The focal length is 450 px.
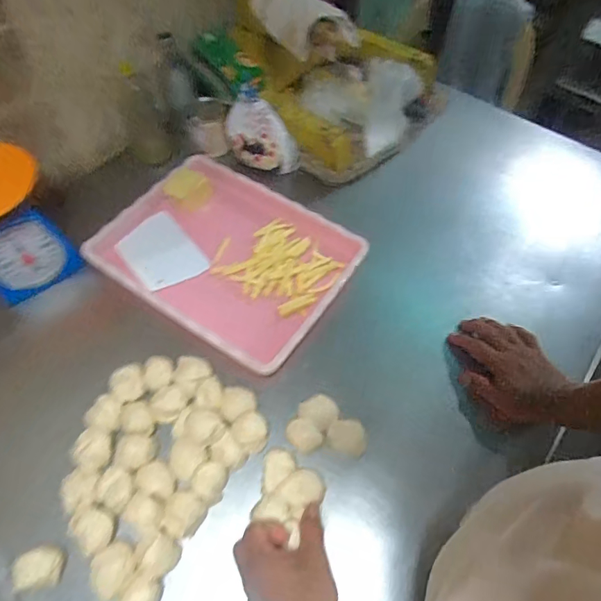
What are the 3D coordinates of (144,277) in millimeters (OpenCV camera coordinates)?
(-243, -35, 697)

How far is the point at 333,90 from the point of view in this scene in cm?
80.4

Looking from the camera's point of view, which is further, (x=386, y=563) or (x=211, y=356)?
(x=211, y=356)

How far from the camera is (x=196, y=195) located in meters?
0.779

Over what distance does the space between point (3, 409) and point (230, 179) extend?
0.504 meters

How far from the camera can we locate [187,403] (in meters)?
0.577

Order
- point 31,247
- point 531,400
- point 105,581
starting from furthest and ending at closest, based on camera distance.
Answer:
point 31,247 > point 531,400 > point 105,581

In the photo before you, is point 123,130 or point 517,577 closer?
point 517,577

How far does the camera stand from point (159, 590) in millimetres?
483

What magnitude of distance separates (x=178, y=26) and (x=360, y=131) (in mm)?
381

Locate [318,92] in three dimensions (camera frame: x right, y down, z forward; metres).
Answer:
(0.031, -0.368, 0.789)

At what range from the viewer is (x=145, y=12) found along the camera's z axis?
736 millimetres

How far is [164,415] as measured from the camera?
22.30 inches

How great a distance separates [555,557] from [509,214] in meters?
0.725

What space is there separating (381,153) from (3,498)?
2.787ft

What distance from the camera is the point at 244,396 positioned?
58.3 cm

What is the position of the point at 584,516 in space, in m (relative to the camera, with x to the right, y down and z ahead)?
(0.176, 0.134, 0.276)

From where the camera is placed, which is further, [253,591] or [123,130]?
[123,130]

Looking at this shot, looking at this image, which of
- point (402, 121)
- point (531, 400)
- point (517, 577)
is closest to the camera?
point (517, 577)

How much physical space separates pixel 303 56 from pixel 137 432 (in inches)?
23.52

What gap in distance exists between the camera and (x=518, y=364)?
601 mm

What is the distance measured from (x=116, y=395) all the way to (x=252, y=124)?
0.494 meters

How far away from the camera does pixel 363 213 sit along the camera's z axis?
86.8 centimetres
